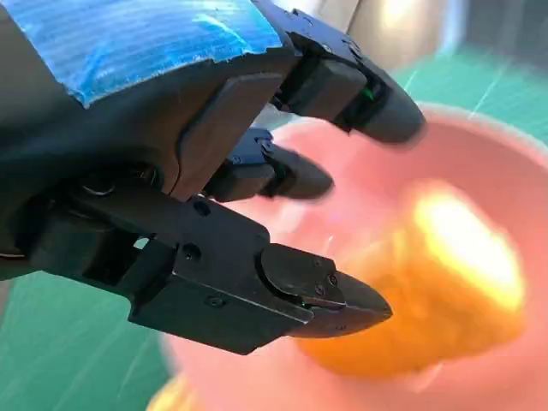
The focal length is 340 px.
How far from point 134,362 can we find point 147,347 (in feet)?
0.045

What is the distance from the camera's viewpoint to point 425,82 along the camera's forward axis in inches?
15.25

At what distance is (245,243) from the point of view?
0.252 feet

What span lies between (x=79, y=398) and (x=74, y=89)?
0.282 m

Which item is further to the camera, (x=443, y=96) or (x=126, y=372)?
(x=443, y=96)

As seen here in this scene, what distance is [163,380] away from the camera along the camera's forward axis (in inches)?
9.45

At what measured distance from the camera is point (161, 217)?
0.215ft

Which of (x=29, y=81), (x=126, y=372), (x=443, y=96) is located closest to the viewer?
(x=29, y=81)

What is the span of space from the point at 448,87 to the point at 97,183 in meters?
0.403

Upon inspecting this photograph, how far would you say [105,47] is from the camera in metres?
0.053

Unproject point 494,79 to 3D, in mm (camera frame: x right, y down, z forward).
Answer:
(237, -137, 355)

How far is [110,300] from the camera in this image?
0.995 ft

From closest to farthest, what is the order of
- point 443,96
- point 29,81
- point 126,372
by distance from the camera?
point 29,81 < point 126,372 < point 443,96

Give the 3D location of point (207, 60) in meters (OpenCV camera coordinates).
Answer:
(-0.011, -0.026, 0.059)

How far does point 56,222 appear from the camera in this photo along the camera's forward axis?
0.185 ft

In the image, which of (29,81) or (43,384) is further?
(43,384)

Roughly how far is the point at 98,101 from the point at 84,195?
0.017 meters

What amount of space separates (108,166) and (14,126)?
15 mm

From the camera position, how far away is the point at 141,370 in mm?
251

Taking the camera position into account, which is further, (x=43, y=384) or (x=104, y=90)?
(x=43, y=384)

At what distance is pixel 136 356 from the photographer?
26.0 cm

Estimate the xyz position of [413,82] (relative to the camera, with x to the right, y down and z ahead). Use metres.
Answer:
(0.167, -0.148, 0.394)
